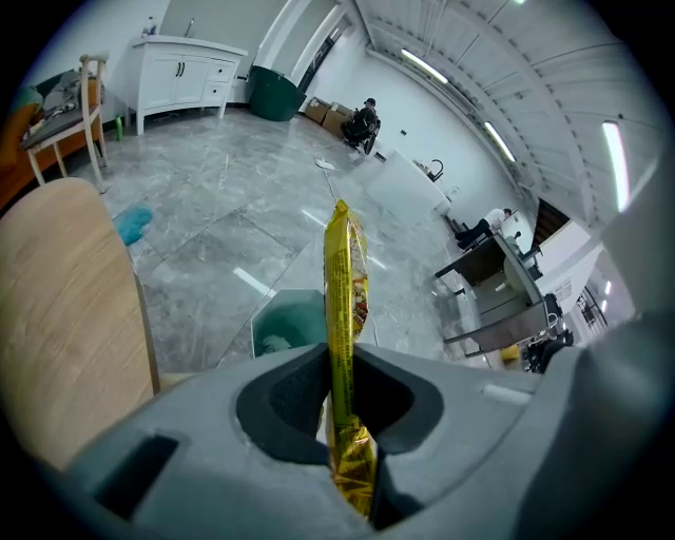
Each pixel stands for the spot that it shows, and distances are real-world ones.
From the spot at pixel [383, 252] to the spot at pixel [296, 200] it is 0.737 m.
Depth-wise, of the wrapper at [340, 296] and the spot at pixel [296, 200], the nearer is the wrapper at [340, 296].
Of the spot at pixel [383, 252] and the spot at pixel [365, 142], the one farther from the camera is the spot at pixel [365, 142].
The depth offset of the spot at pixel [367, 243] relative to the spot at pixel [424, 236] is -0.896 m.
